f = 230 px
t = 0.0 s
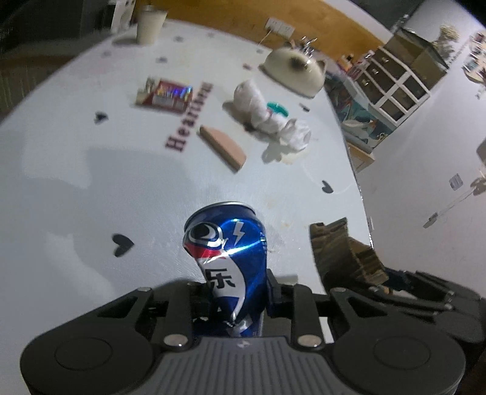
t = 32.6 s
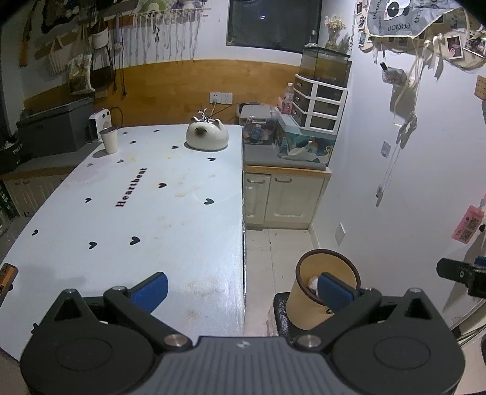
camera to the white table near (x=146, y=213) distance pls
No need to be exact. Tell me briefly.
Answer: Roughly 566 mm from the viewpoint.
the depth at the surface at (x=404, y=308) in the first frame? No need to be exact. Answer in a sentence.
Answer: It's 108 mm away.
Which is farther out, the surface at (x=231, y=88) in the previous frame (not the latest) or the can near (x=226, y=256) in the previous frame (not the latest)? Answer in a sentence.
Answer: The surface at (x=231, y=88) in the previous frame (not the latest) is more distant.
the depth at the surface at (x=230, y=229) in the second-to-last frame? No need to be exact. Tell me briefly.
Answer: Maybe 116 mm.
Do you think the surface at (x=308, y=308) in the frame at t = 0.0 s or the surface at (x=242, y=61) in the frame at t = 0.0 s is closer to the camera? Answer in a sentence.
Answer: The closer one is the surface at (x=308, y=308) in the frame at t = 0.0 s.
